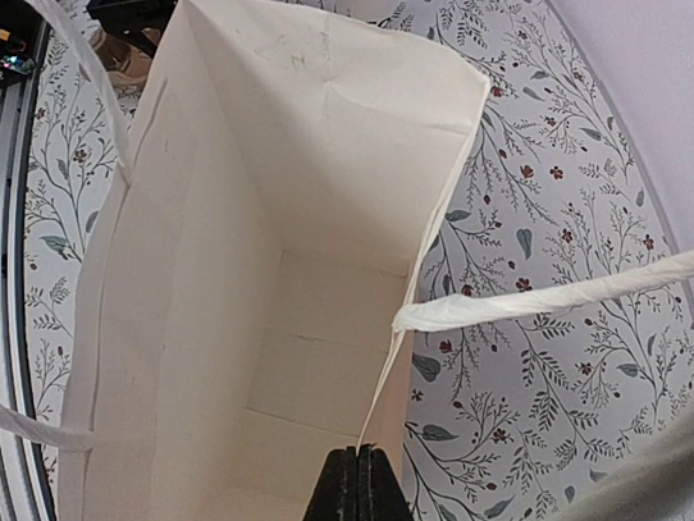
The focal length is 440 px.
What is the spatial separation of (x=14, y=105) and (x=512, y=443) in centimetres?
64.0

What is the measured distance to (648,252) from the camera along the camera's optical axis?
42.5cm

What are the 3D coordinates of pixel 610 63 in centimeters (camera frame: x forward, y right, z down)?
(48.3, 36.4, -26.9)

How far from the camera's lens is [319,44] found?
0.13 metres

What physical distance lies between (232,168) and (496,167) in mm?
312

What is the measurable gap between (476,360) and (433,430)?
0.07 metres

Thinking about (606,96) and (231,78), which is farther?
(606,96)

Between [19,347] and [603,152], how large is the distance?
2.178 ft

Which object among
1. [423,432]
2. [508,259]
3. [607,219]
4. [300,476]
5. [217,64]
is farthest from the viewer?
[607,219]

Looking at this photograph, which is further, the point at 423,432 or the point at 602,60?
the point at 602,60

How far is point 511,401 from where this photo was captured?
0.36 metres

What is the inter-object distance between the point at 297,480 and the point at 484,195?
12.43 inches

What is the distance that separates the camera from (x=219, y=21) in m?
0.13

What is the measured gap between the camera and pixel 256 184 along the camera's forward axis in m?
0.24

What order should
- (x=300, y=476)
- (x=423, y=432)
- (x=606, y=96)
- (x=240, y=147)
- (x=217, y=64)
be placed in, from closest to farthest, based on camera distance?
(x=217, y=64)
(x=240, y=147)
(x=300, y=476)
(x=423, y=432)
(x=606, y=96)

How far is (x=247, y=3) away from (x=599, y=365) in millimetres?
430

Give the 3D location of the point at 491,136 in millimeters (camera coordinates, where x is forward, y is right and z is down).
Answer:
(439, 155, -133)

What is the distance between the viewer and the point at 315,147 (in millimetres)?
193

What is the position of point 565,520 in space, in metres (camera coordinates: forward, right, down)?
(0.326, 0.204, 0.247)

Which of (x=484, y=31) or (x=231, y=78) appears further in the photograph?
(x=484, y=31)

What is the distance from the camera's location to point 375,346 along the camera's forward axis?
35.5 centimetres

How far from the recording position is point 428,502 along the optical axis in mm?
329

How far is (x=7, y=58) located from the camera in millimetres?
375
